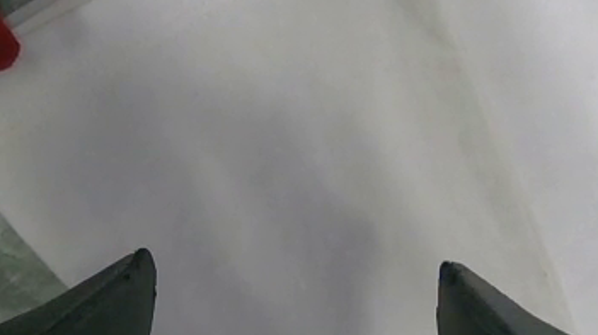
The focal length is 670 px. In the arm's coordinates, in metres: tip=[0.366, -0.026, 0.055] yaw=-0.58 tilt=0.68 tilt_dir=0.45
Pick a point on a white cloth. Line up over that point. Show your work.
White cloth: at (530, 33)
Going straight down, the gripper lands at: (243, 214)
Error right in the picture ≈ 0.088 m
Error up in the picture ≈ 0.048 m
Picture right, in the arm's axes = (cos(yaw), sin(yaw)) = (cos(-0.58), sin(-0.58)) = (0.836, -0.548)
Picture up, in the arm's axes = (-sin(yaw), cos(yaw)) = (0.548, 0.836)
Move = error right × picture right + error up × picture up = 0.088 × (0.836, -0.548) + 0.048 × (0.548, 0.836) = (0.100, -0.008) m
New position = tip + move = (0.366, -0.026) + (0.100, -0.008) = (0.466, -0.034) m
Length of the move = √(0.100² + (-0.008)²) = 0.100 m
Lined up to begin with (within 0.02 m)? 0.100 ≥ 0.02, so no
